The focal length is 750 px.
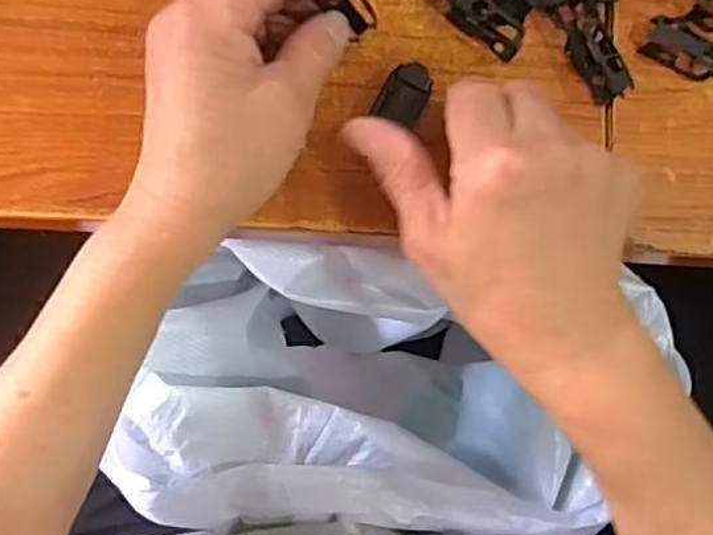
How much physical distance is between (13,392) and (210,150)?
12.8 centimetres

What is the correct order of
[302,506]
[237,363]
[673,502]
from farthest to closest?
[237,363]
[302,506]
[673,502]

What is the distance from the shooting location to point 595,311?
301 mm

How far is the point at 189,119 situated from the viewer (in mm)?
293

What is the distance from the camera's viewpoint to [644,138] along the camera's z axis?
0.381 metres

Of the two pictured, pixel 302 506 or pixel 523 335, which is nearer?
pixel 523 335

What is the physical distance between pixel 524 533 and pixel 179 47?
0.309m

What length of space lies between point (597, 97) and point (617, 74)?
0.017 m

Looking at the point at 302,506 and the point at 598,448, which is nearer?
the point at 598,448

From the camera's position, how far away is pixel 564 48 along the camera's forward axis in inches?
15.07

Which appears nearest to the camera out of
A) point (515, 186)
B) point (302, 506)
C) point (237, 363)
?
point (515, 186)

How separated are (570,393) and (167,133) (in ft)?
0.632

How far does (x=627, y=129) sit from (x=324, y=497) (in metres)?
0.251

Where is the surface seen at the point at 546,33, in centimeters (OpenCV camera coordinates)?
(9.6, -11.7, 38.4)

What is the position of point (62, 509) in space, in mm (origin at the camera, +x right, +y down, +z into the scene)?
(-129, 106, 323)

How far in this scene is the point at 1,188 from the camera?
1.119 feet

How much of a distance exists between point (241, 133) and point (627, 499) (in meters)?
0.221

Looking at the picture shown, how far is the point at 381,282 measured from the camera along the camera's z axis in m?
0.442

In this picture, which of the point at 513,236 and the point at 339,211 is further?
the point at 339,211

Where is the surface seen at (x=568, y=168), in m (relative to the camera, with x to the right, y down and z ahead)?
(0.079, -0.036, 0.282)

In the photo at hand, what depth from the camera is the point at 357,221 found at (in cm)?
35.6

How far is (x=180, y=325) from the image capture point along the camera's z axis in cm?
41.7

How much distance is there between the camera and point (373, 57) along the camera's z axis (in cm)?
37.1
